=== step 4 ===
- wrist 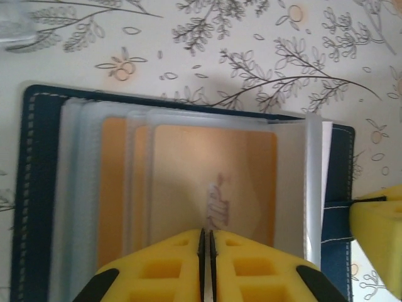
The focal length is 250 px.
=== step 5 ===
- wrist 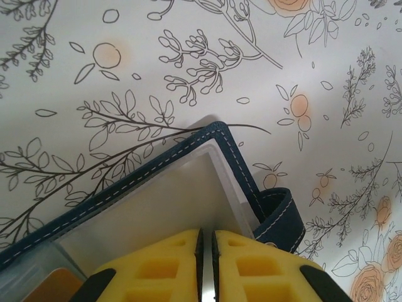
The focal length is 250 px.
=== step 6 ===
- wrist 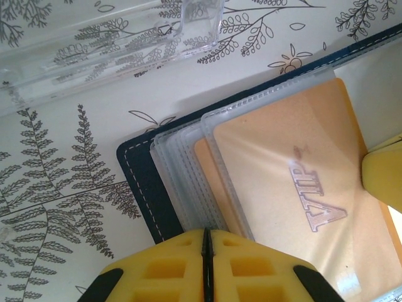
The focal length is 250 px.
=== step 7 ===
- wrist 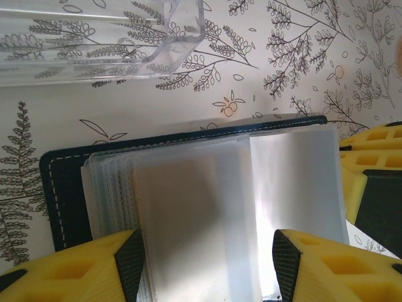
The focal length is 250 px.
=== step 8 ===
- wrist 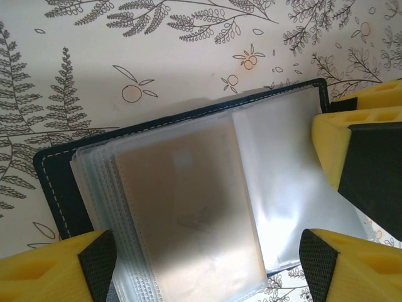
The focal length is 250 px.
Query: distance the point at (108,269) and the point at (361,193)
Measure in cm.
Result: 11.3 cm
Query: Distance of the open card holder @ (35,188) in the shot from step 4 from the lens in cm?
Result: 8.8 cm
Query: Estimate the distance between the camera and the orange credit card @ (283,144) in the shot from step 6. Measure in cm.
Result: 9.2 cm
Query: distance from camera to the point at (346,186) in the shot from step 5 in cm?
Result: 14.8 cm
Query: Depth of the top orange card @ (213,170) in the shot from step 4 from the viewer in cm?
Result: 10.3 cm
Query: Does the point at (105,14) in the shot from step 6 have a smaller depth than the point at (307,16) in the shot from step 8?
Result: yes
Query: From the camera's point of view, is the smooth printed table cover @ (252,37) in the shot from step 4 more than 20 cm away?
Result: no
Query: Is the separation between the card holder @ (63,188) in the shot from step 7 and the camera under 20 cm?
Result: yes
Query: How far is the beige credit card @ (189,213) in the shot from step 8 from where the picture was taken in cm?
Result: 11.2 cm
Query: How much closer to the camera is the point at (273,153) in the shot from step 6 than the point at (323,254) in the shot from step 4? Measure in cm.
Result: 4.2 cm
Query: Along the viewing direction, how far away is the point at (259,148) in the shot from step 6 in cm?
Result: 9.1 cm
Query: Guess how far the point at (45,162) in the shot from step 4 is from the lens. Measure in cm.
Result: 8.9 cm
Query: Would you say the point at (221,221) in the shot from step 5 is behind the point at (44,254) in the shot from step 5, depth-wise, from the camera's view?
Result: yes
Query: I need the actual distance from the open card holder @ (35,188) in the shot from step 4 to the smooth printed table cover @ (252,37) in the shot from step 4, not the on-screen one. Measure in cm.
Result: 11.4 cm
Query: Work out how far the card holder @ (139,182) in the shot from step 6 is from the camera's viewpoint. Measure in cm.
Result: 9.7 cm
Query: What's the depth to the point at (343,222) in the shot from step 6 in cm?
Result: 9.7 cm
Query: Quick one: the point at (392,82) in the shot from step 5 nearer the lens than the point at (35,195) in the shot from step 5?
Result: no
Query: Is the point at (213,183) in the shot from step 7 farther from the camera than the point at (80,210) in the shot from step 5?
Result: yes
